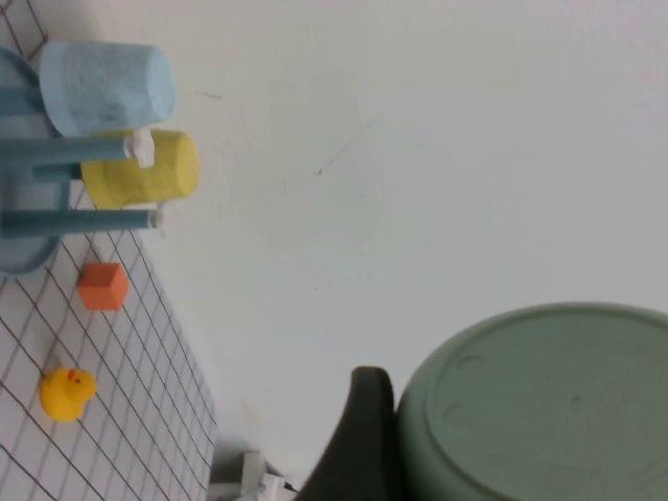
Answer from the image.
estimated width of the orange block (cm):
5
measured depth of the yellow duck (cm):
57
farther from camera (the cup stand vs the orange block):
orange block
